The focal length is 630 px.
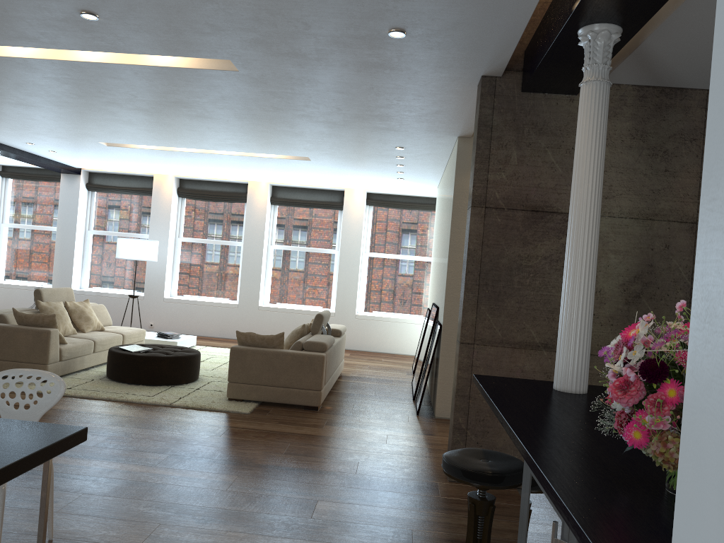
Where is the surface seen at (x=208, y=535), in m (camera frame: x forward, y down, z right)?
(3.38, 1.42, -0.83)

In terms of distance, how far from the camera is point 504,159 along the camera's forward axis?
4593mm

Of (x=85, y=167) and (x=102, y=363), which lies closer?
(x=102, y=363)

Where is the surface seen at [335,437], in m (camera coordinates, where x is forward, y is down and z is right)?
(5.57, 1.47, -0.24)

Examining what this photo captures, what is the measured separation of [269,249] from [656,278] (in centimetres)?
861

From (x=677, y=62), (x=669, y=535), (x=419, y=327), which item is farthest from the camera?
(x=419, y=327)

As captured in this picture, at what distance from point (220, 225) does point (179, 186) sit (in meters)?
1.11

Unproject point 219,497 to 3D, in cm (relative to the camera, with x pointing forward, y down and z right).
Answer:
(393, 142, -89)

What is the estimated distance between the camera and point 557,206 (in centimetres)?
457

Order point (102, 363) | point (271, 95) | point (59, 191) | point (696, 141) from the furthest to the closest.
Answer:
point (59, 191), point (102, 363), point (271, 95), point (696, 141)

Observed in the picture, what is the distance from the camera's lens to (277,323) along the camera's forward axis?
11822 mm

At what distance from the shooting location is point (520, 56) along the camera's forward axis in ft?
15.1

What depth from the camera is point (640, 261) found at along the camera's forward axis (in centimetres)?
453

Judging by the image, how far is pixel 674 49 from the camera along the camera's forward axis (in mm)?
3822

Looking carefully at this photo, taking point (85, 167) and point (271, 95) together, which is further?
point (85, 167)

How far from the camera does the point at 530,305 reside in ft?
15.0

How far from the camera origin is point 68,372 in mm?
7147

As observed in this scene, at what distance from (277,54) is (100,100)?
9.02 ft

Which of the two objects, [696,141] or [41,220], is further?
[41,220]

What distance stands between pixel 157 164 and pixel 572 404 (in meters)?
9.08

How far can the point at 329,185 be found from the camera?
1143cm

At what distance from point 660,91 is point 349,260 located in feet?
25.2

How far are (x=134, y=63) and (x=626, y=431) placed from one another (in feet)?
15.4
